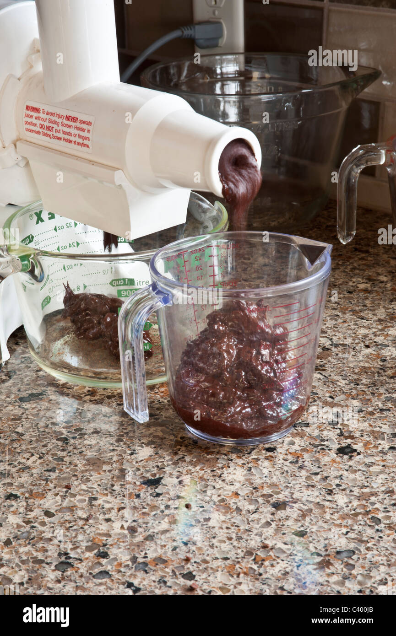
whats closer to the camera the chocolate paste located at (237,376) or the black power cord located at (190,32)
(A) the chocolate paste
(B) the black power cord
(A) the chocolate paste
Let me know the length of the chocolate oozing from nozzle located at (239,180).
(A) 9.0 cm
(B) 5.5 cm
(B) 5.5 cm
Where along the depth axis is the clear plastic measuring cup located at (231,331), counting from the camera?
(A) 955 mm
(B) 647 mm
(B) 647 mm
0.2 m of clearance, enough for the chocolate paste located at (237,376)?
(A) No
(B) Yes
(B) Yes
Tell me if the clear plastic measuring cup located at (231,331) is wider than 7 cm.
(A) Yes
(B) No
(A) Yes
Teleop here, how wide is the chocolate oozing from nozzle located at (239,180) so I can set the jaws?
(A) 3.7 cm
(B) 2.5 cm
(B) 2.5 cm
